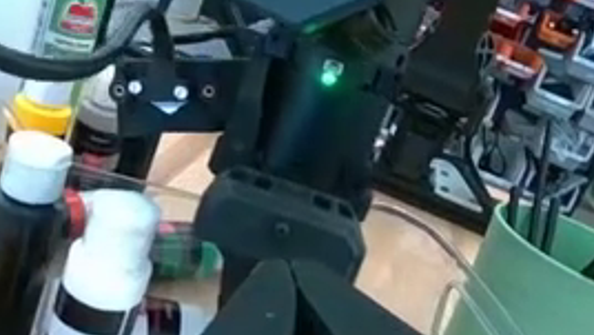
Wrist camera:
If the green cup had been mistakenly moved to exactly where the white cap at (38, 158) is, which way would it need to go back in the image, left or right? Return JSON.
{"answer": "right"}
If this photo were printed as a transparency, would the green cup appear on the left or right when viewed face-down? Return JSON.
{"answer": "left"}
